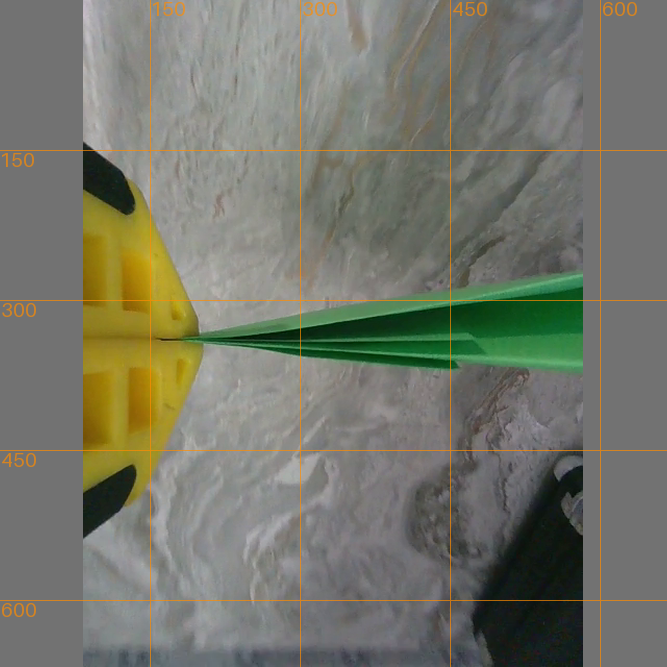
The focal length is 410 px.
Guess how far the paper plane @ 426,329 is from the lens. That's 0.079 m.
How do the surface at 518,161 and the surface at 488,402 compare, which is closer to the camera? The closer one is the surface at 518,161.
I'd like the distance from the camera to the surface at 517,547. 0.299 m from the camera.
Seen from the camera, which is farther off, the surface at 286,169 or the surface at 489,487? It's the surface at 489,487.
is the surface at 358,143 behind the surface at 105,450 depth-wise Yep
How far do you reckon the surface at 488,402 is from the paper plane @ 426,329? Around 0.189 m.
